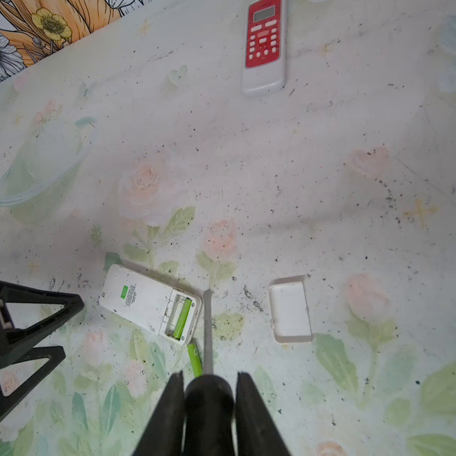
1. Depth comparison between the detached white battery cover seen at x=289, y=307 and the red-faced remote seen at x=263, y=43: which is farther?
red-faced remote
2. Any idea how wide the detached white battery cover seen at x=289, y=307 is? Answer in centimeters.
3.7
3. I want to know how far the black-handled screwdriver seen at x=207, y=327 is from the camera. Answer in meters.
0.278
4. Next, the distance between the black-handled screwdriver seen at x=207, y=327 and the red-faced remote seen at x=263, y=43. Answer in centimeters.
33.3
